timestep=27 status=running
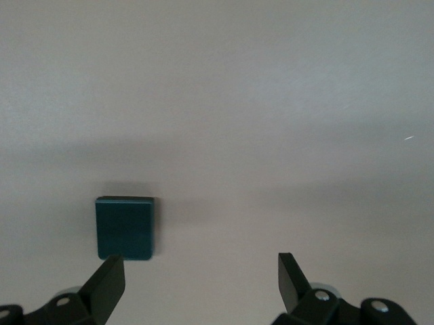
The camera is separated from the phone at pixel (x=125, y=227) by 13.1in.
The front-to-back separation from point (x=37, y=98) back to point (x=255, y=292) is 2.3in.
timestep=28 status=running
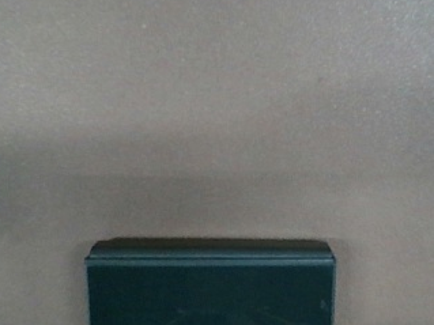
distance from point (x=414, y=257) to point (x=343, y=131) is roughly 1.8in
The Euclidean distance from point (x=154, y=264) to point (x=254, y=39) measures 2.8in.
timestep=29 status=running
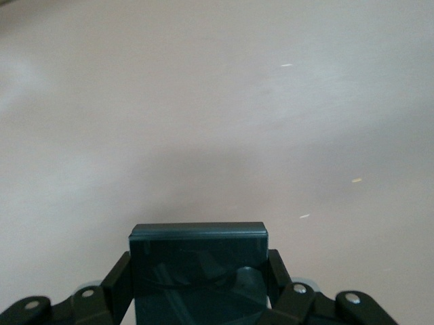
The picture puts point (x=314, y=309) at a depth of 3.9in.
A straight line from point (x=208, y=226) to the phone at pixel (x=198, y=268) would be 0.9in long.
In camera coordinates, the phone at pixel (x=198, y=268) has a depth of 5.3in.
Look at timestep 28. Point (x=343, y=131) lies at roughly 6.2in from the camera.
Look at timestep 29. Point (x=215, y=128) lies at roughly 13.9in from the camera.
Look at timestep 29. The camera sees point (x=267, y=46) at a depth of 13.3in.
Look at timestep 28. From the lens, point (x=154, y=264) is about 5.9in away.
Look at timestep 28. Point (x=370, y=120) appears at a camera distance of 6.2in.
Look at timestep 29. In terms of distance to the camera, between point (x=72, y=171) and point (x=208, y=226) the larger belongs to point (x=72, y=171).
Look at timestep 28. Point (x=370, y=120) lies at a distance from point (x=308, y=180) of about 1.0in.
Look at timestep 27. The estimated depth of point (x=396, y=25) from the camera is 12.6in.
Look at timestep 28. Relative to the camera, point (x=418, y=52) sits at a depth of 6.0in.
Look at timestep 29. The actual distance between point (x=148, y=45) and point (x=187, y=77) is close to 2.7in.
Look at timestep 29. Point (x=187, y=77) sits 13.6in from the camera.
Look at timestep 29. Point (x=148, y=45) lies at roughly 13.6in from the camera.
